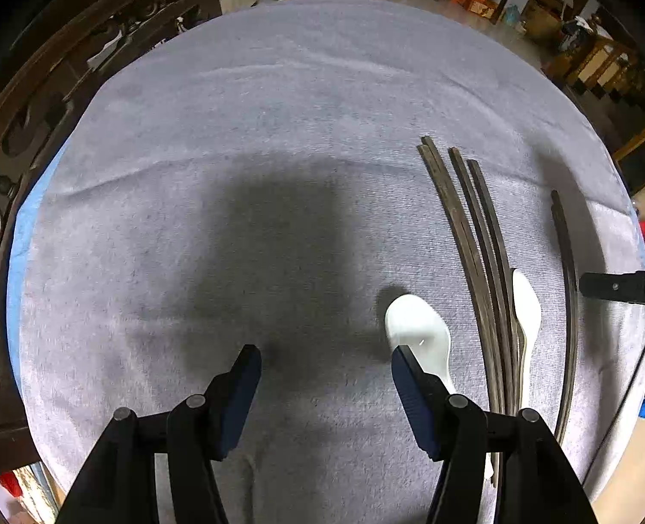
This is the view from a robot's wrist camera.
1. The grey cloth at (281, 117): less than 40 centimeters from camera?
yes
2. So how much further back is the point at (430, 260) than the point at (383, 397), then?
2.2 centimeters
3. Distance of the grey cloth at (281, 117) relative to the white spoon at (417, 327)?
17.5 centimeters
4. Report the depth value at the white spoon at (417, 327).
13.4 centimeters
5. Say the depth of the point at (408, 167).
17.2 centimeters
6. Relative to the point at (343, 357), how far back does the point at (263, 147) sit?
3.4 centimeters
